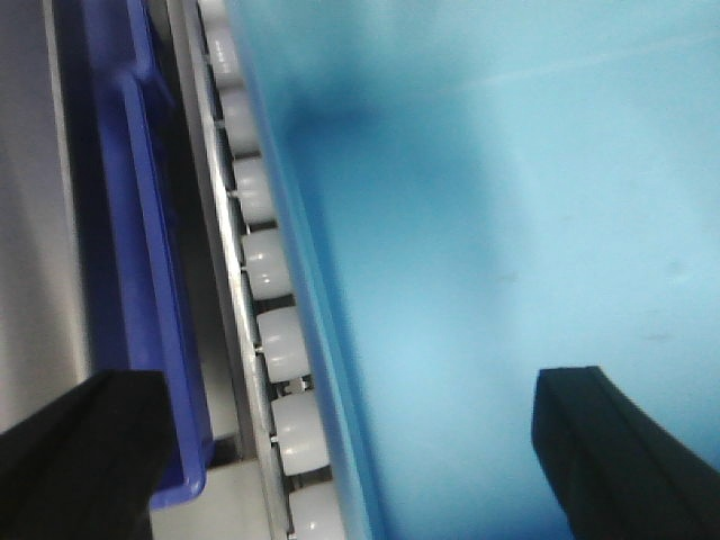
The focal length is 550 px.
> From where this photo was taken, how far away is the spot at pixel (71,464)?
It's roughly 85mm from the lens.
> Would the spot at pixel (712,26) be farther from the viewpoint than the spot at pixel (432,401)? Yes or no?
yes
> Let me know the depth of the spot at pixel (114,266).
252mm from the camera.
> Guess how far the spot at pixel (608,237) is from the lens.
The spot at pixel (608,237) sits about 257mm away.
> does the spot at pixel (462,332) exceed 300mm in distance from the camera
Yes or no?
no
